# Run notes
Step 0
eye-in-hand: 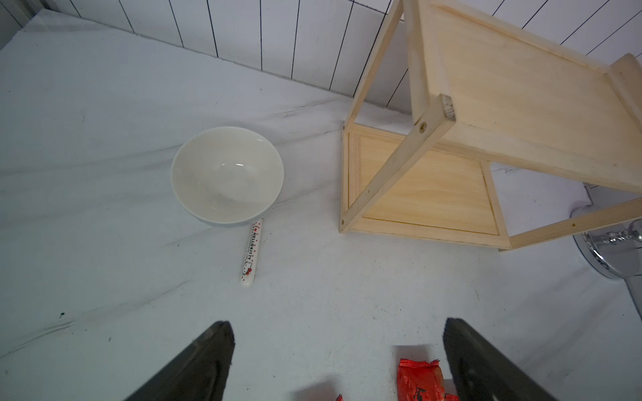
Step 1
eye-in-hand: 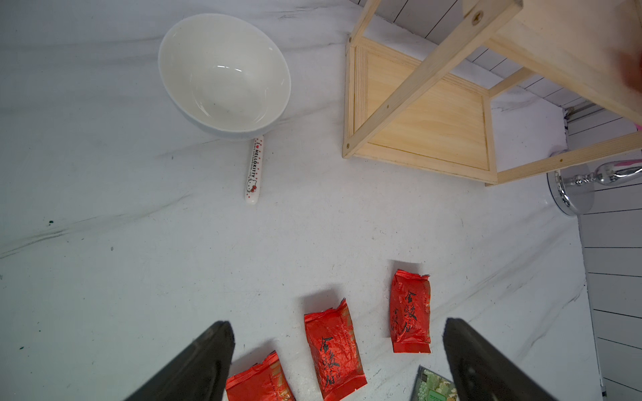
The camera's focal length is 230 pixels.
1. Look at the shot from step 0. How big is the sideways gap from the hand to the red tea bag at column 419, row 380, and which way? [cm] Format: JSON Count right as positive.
{"right_cm": 10.3}
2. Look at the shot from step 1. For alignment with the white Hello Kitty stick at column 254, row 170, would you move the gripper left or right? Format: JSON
{"estimate": "left"}
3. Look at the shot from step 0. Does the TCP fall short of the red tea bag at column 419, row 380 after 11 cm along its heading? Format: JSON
{"estimate": false}
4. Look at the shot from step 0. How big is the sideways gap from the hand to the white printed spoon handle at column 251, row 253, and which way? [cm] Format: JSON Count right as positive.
{"right_cm": -10.1}
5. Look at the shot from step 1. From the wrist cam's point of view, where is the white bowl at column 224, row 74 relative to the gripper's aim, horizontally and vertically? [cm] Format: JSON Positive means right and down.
{"right_cm": -12.7, "down_cm": -9.4}
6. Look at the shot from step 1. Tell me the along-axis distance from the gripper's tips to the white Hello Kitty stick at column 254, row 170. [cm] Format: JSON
{"estimate_cm": 19.2}
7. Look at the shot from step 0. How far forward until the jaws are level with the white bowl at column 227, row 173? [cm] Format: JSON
{"estimate_cm": 23.1}
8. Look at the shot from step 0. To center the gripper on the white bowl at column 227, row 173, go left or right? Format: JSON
{"estimate": "left"}
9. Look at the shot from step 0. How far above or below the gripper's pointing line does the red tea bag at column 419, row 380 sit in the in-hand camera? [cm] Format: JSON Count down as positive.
{"down_cm": 20.7}
